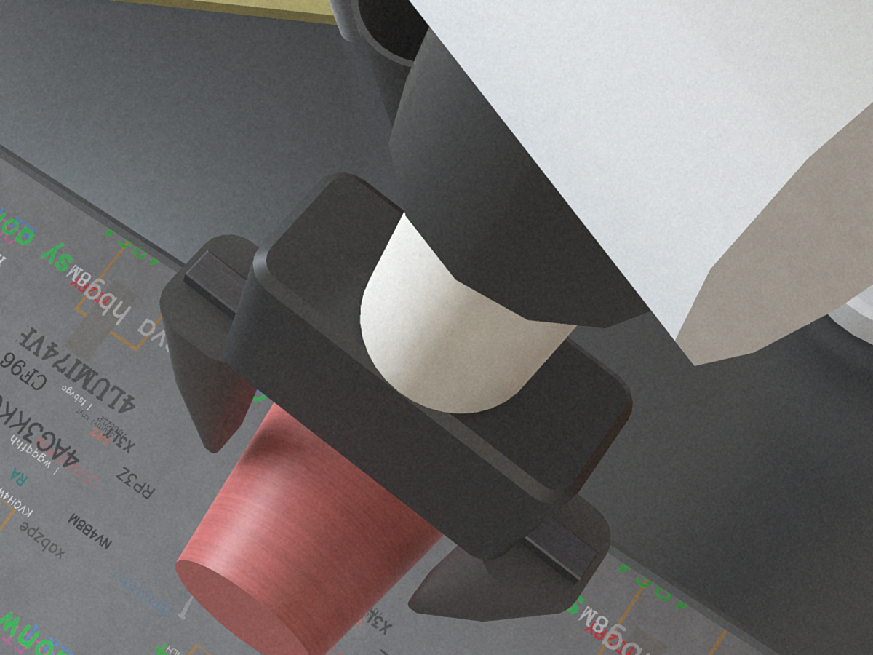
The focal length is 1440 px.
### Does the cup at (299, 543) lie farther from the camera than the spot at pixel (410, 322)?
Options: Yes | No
Yes

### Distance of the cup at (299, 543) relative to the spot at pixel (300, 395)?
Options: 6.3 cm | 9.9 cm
9.9 cm

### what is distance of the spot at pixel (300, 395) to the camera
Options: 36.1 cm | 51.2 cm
36.1 cm

